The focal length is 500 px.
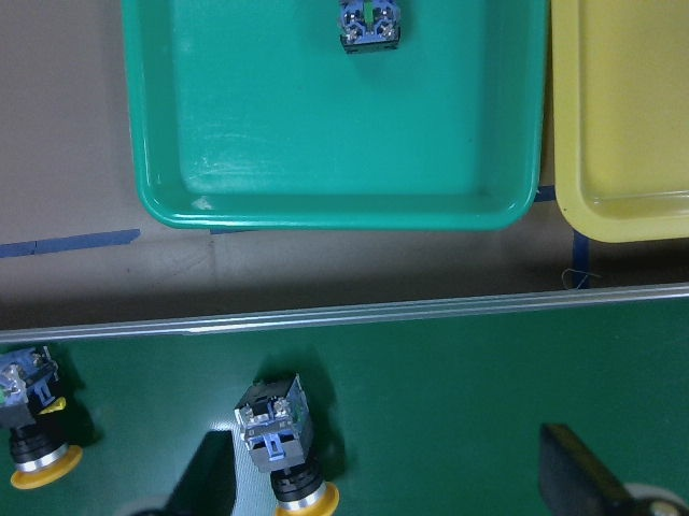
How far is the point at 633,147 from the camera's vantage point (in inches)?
12.38

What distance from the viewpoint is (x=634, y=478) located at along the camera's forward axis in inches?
11.43

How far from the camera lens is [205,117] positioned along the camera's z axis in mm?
330

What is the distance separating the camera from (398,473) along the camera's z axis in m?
0.302

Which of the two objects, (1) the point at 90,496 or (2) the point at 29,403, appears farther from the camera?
(1) the point at 90,496

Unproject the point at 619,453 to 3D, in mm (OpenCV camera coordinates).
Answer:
(158, 113, 288)

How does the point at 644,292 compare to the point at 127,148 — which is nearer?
the point at 644,292

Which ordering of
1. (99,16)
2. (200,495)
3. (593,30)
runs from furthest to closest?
(99,16), (593,30), (200,495)

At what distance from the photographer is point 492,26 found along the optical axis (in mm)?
305

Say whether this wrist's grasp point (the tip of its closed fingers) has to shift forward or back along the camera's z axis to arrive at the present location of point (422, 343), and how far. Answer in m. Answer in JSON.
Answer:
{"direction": "forward", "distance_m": 0.125}

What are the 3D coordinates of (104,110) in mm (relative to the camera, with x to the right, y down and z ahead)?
(-163, -100, 337)

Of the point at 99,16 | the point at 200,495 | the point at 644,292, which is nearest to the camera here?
the point at 200,495

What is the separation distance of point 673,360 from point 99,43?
0.399 metres

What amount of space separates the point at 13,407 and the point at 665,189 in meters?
0.420

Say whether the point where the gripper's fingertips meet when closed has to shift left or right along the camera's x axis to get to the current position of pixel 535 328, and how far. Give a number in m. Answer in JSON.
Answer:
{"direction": "right", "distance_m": 0.093}

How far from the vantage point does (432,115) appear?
1.049 ft

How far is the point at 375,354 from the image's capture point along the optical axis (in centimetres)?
28.8

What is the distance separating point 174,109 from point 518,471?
311 millimetres

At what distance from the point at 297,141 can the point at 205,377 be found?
16.0 centimetres

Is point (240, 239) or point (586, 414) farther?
point (240, 239)

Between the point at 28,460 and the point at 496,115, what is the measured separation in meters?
0.353

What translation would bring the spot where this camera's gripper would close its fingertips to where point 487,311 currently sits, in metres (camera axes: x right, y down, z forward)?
(0.066, -0.028, 0.117)

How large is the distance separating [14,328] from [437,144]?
0.338 m

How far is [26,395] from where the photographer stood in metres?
0.291

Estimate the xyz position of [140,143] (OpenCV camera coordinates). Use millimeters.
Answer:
(-129, -72, 314)

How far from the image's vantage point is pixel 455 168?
325 mm

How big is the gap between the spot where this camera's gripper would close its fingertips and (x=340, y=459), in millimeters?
158
